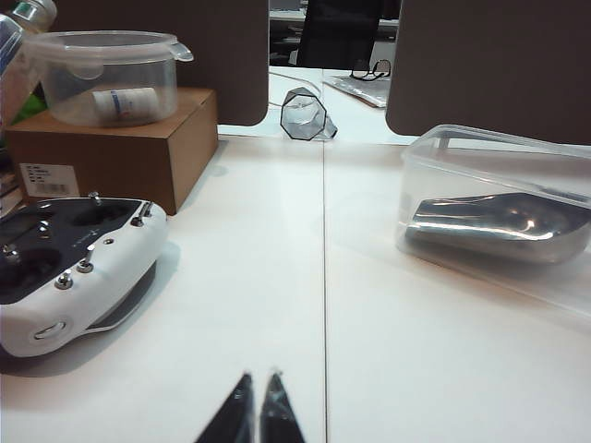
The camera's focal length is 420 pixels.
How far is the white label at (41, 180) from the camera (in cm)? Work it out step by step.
Real span ≈ 6.0 cm
Opposite edges: (23, 180), (76, 180)
Span in pixels = 76 − 23 = 53 px
Depth = focal length × real span ÷ span in pixels = 420 × 6.0 ÷ 53 = 47.5 cm
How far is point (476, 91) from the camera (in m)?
0.670
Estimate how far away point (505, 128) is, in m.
0.699
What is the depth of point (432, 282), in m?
0.396
